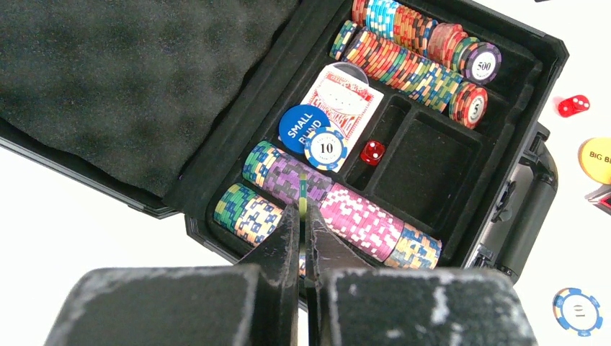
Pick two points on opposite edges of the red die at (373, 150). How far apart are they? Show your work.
Real size ≈ 2.2 cm
Edges: (366, 163), (378, 142)
Size in the image = √((378 - 366)² + (163 - 142)²) = 24 px
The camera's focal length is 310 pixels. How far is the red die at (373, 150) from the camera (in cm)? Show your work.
Distance from the camera = focal length × real size / size in the image = 310 × 2.2 / 24 = 28.4 cm
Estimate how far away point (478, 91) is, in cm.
28.5
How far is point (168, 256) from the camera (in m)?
0.294
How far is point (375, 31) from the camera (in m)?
0.311
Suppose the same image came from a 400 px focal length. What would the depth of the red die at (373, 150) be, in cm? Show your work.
Distance from the camera = focal length × real size / size in the image = 400 × 2.2 / 24 = 36.7 cm
